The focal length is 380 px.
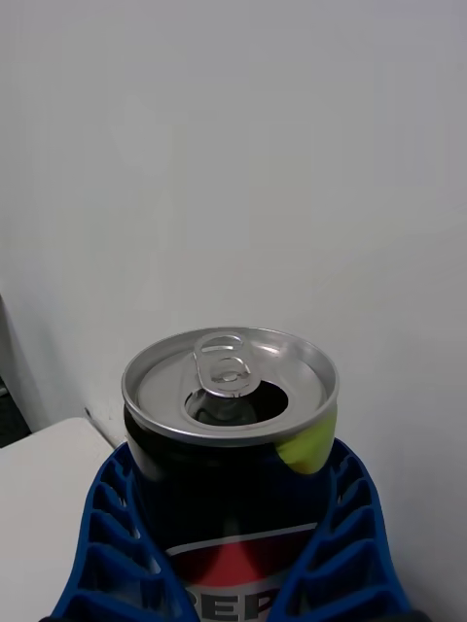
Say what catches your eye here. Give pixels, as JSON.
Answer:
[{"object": "can", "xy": [231, 428]}]

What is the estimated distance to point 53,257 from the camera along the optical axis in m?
0.613

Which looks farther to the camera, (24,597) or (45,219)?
(45,219)

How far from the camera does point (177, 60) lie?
9.99 inches

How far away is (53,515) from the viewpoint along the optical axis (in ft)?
1.782

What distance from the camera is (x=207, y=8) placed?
0.724 feet

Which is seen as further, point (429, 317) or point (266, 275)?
point (266, 275)

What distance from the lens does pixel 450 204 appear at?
15.3cm

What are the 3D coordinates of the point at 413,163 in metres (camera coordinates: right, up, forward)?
(0.077, 0.063, 0.159)

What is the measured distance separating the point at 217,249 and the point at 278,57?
0.409ft

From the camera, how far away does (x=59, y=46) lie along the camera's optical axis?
1.251 feet

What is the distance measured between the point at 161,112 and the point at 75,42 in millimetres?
159

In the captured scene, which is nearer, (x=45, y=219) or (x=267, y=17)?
(x=267, y=17)

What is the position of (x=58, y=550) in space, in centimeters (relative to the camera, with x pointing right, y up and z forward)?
(-22.1, -30.7, 48.9)

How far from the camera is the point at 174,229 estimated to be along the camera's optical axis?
31.6 cm

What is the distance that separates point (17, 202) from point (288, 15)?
0.655 metres

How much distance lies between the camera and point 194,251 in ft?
0.991

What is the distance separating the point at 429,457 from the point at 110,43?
1.235ft
